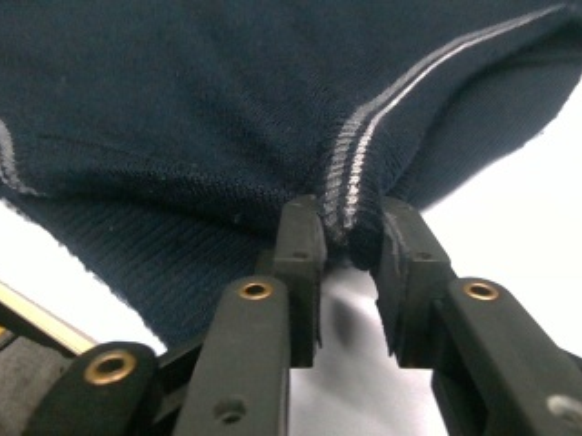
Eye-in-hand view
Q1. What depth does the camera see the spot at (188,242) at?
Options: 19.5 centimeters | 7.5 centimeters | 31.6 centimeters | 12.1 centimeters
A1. 12.1 centimeters

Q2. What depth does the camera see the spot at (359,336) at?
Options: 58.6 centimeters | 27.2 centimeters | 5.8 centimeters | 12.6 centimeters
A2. 12.6 centimeters

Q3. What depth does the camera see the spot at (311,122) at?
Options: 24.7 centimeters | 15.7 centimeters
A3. 15.7 centimeters

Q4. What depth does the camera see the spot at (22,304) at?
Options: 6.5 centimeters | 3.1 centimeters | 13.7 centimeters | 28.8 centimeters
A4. 13.7 centimeters

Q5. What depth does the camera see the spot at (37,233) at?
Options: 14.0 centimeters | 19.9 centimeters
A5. 14.0 centimeters

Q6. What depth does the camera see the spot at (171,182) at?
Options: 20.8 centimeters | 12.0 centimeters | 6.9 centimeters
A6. 12.0 centimeters

